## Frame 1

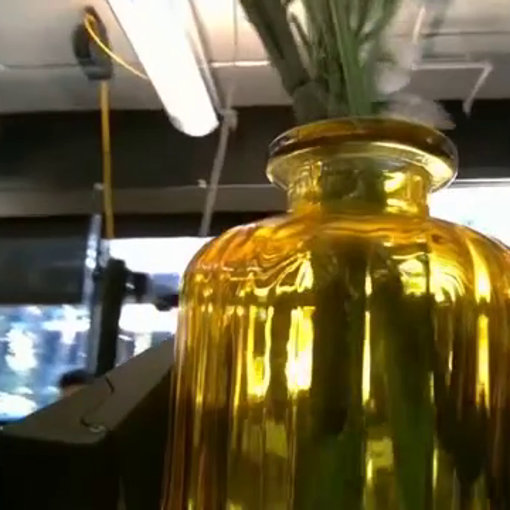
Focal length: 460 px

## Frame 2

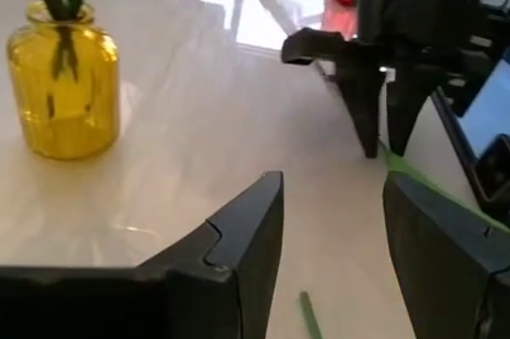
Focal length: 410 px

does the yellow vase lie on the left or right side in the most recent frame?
Left

